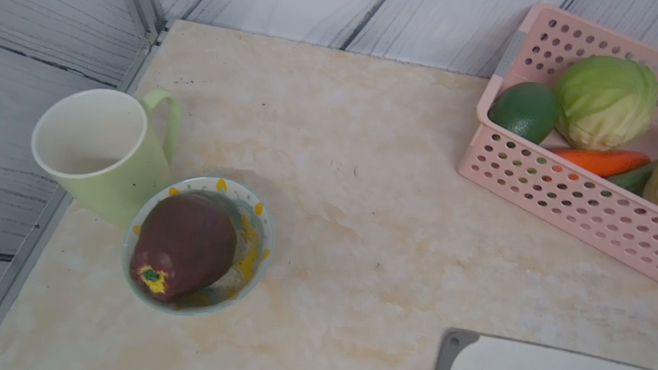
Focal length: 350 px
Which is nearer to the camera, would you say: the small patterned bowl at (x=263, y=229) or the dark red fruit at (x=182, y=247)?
The dark red fruit
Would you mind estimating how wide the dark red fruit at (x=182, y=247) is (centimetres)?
7.5 centimetres
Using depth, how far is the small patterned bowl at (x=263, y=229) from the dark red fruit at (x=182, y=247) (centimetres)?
6.9 centimetres
